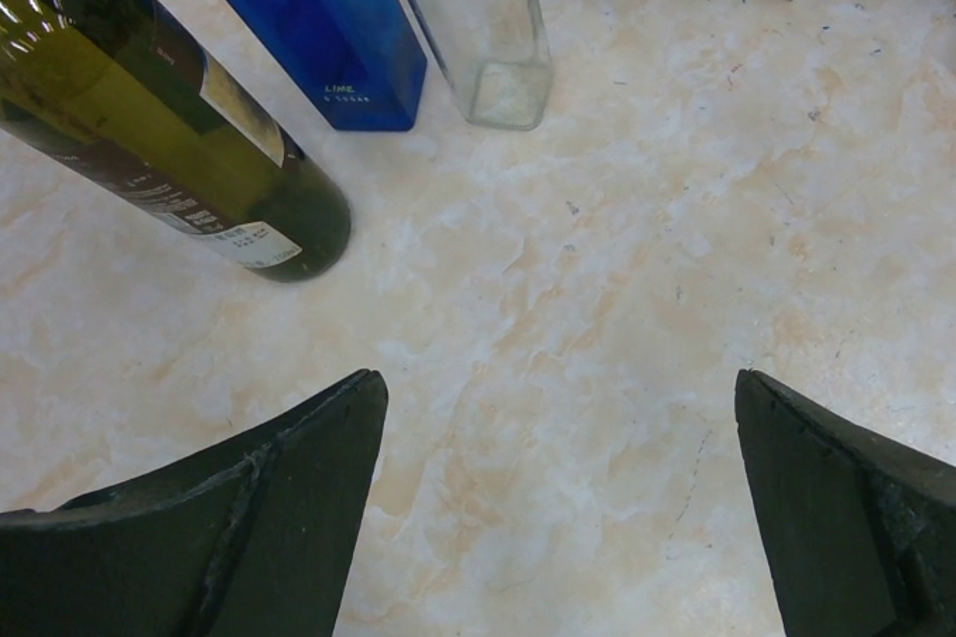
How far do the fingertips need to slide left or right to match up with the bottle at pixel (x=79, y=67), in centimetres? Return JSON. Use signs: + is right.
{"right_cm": -16.7}
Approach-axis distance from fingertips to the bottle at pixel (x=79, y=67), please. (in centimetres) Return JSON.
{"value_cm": 11.8}
